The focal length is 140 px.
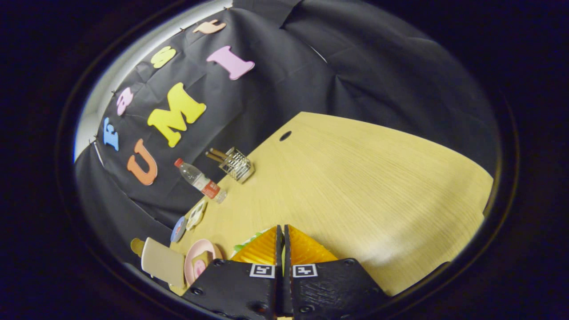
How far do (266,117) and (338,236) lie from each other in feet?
2.516

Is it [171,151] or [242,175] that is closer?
[242,175]

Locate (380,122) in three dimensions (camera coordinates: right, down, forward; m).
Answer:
(0.518, -0.261, 0.655)

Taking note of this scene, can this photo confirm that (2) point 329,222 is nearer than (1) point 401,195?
No

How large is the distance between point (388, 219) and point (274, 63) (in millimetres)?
906

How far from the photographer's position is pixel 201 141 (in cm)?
72.7

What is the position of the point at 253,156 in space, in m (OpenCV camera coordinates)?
(-0.153, -0.030, 0.602)

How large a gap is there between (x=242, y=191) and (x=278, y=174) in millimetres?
145

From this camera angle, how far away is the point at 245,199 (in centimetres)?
38.0

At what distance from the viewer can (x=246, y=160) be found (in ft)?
1.550

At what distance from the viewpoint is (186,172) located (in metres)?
0.399

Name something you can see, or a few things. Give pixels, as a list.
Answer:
- pink plate [188,270]
- cream toaster-like block [162,262]

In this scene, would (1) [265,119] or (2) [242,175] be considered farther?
(1) [265,119]

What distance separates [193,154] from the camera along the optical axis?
0.737 m

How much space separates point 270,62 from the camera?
0.618 m

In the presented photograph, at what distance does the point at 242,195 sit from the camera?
40.6cm

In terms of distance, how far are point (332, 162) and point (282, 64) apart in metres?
0.744

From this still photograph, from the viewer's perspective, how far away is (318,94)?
0.745 m
